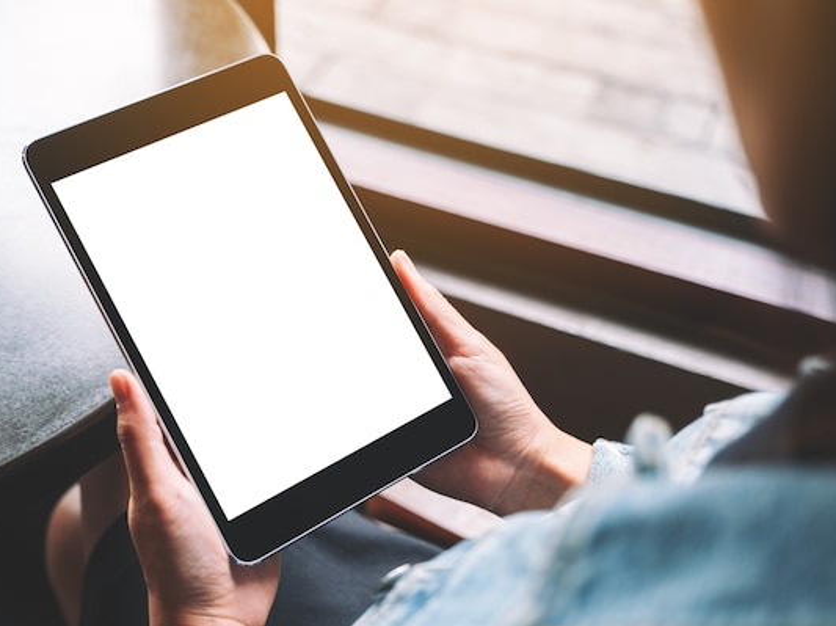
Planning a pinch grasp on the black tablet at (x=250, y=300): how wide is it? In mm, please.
Approximately 119 mm
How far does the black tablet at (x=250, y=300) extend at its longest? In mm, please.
Approximately 196 mm
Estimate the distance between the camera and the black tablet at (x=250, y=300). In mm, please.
Approximately 707 mm
